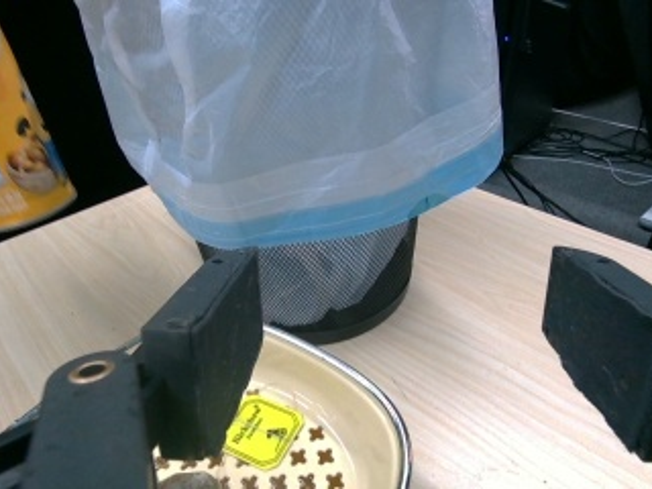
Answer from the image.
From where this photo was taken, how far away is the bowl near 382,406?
~17.2 cm.

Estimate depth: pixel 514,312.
~37.6 cm.

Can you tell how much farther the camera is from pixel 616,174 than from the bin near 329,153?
~157.1 cm.

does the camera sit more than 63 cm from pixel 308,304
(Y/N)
N.

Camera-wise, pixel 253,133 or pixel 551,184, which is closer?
Pixel 253,133.

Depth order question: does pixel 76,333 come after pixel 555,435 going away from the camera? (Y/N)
Y.

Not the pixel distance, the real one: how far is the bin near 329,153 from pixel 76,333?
~30.4 cm.

